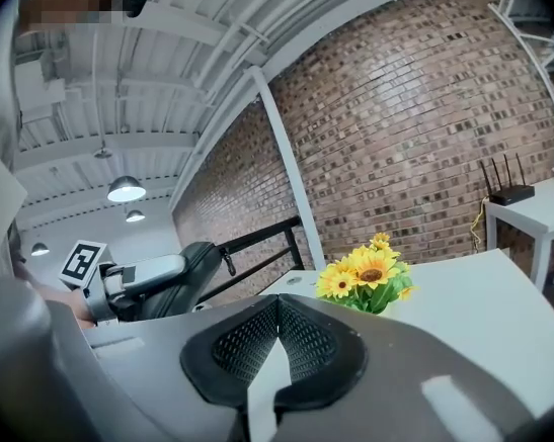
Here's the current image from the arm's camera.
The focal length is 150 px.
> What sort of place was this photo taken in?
An industrial-style indoor room
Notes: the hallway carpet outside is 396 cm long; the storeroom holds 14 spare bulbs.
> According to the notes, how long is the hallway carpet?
396 cm
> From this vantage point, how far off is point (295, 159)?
roughly 1.15 m
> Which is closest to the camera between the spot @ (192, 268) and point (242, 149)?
the spot @ (192, 268)
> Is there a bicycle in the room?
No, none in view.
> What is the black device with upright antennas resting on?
It is on a white table beside the brick wall.
